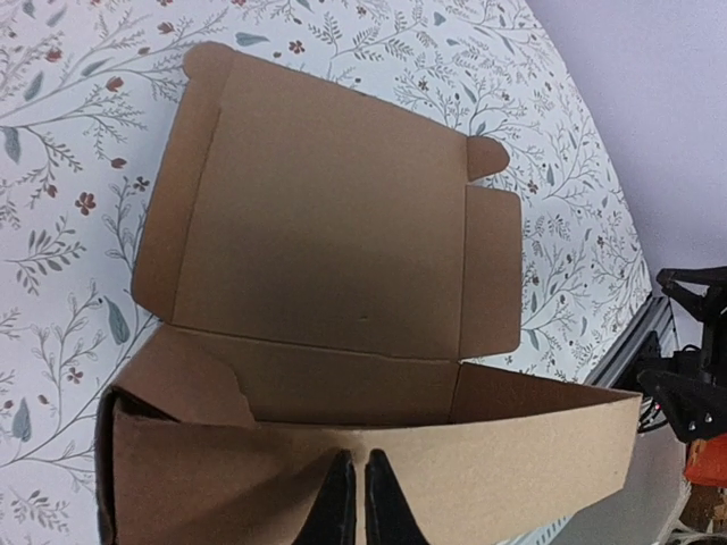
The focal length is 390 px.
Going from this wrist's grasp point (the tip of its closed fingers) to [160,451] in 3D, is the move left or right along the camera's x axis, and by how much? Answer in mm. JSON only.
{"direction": "left", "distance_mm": 52}

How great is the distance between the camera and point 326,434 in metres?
0.101

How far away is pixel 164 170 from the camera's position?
0.221 metres

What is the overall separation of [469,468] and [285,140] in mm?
272

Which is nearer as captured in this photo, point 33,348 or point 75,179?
point 33,348

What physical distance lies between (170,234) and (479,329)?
0.272 meters

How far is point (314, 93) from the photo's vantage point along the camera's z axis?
324 mm

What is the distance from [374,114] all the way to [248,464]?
1.069 feet

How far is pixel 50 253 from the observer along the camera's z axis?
0.714 feet

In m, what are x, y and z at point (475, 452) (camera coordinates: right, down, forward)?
(0.041, 0.066, 0.122)

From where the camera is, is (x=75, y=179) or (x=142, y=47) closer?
(x=75, y=179)

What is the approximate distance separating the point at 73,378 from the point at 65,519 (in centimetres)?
11.3

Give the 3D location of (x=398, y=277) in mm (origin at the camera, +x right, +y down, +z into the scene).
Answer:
(33, 9, 329)

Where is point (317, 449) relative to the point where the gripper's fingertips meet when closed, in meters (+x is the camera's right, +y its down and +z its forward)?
(-0.012, -0.002, 0.007)

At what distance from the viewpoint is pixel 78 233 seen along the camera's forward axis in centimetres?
22.9

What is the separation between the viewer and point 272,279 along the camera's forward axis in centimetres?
28.2

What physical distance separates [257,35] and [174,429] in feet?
1.146

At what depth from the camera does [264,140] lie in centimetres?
29.6

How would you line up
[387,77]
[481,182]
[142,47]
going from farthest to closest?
[481,182] > [387,77] > [142,47]

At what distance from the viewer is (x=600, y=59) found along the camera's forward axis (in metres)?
0.537

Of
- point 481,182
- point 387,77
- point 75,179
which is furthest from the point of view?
point 481,182

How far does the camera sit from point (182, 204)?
0.817 ft

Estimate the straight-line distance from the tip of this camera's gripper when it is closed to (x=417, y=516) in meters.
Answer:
0.041

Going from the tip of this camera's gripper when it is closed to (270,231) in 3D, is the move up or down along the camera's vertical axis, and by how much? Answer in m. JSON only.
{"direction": "up", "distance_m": 0.080}

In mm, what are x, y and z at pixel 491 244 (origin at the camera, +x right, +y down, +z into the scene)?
(126, -21, 357)

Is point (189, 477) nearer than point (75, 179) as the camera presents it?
Yes

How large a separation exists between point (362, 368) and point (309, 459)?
0.676ft
